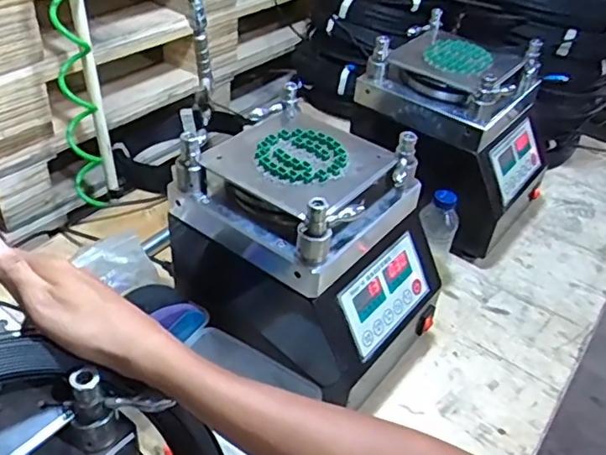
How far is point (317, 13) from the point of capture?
50.03 inches

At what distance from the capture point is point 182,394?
15.04 inches

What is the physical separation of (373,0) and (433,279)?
2.246 ft

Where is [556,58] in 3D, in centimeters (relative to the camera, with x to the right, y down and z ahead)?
(45.0, -30.1, 103.9)

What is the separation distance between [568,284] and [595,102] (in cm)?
39.8

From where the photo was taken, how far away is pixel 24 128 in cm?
90.6

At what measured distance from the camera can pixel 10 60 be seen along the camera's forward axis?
2.825 feet

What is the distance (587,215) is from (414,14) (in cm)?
51.2

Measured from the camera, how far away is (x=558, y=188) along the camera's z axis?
45.37 inches

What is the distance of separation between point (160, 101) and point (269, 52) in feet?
1.16

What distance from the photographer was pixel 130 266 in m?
0.73

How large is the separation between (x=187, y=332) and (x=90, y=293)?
1.034 feet

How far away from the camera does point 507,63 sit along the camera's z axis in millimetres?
939

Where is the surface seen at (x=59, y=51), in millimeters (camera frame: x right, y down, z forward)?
(-393, -283, 942)

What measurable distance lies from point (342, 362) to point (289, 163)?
0.23 metres

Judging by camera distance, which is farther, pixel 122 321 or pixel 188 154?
pixel 188 154

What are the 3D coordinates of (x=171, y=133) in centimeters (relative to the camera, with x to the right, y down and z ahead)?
(-27.8, -19.8, 123.9)

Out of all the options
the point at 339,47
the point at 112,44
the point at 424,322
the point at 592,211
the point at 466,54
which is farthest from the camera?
the point at 339,47

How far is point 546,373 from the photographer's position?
808mm

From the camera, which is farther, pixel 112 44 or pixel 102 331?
pixel 112 44

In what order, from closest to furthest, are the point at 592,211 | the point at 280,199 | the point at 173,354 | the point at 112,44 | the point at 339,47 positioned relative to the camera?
1. the point at 173,354
2. the point at 280,199
3. the point at 112,44
4. the point at 592,211
5. the point at 339,47

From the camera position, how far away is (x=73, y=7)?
0.84 m

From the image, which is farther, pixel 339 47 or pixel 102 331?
pixel 339 47
